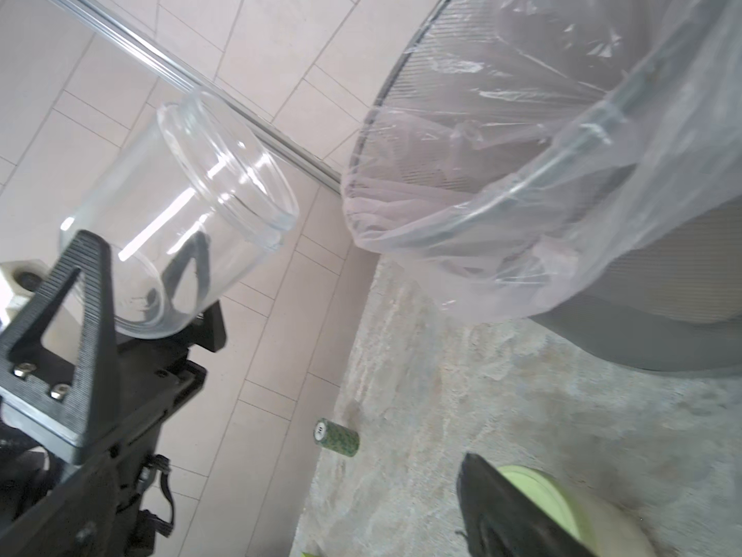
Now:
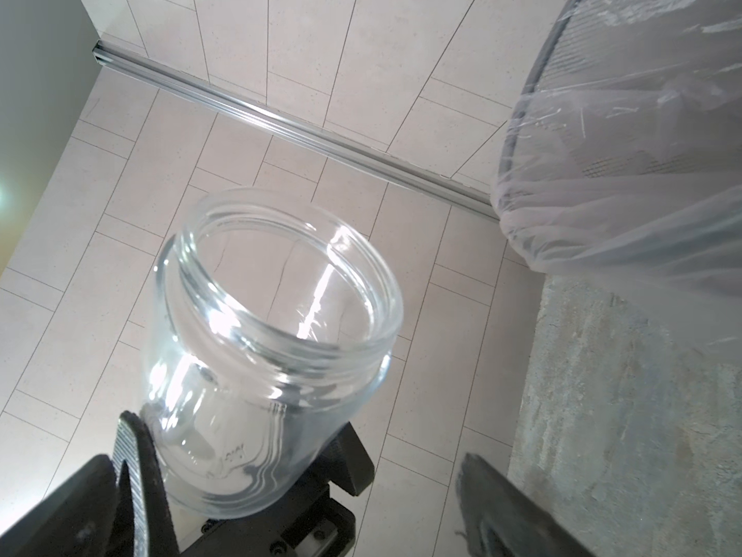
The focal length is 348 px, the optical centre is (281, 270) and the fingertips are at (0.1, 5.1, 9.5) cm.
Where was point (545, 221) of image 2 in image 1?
[370, 210]
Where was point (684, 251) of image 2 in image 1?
[430, 242]
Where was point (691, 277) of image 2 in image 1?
[435, 259]
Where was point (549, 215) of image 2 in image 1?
[374, 206]
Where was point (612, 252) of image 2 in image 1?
[397, 238]
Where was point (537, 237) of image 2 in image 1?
[362, 221]
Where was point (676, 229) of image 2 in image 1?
[426, 227]
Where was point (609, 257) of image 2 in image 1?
[396, 241]
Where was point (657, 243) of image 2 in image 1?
[418, 235]
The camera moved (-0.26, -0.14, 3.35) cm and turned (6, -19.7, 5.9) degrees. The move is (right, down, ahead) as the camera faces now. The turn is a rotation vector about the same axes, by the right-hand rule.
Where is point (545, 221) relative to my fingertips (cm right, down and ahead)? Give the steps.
In image 1: (370, 210)
Lens distortion: small
Without the rotation = (370, 210) rotated by (-6, 19.7, -5.9) degrees = (507, 224)
Shift in x = 507 - 545 = -38 px
Pixels from centre = 507 - 281 = 226 px
Depth = (focal length * move right - pixels from centre * move ahead) / shift = (348 * (-0.26) - 226 * 3.35) / (-38) = (-90.48 - 757.1) / (-38) = -847.58 / (-38) = 22.3 cm
Right of the camera ~ 17.0 cm
Down from the camera ~ -2.9 cm
From the fingertips = (right, down, depth) - fingertips = (17.0, -2.9, 22.3) - (0.1, 5.1, 9.5) = (16.9, -8.0, 12.8) cm
Between the fingers? no
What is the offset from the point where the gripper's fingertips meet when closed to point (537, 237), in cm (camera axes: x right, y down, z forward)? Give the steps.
In image 1: (362, 221)
Lens distortion: small
Without the rotation = (362, 221) rotated by (-6, 19.7, -5.9) degrees = (498, 237)
Shift in x = 498 - 537 = -39 px
Pixels from centre = 498 - 281 = 217 px
Depth = (focal length * move right - pixels from centre * move ahead) / shift = (348 * (-0.26) - 217 * 3.35) / (-39) = (-90.48 - 726.95) / (-39) = -817.43 / (-39) = 21.0 cm
Right of the camera ~ 15.6 cm
Down from the camera ~ -1.9 cm
From the fingertips = (right, down, depth) - fingertips = (15.6, -1.9, 21.0) - (0.1, 5.1, 9.5) = (15.5, -7.0, 11.5) cm
Between the fingers? no
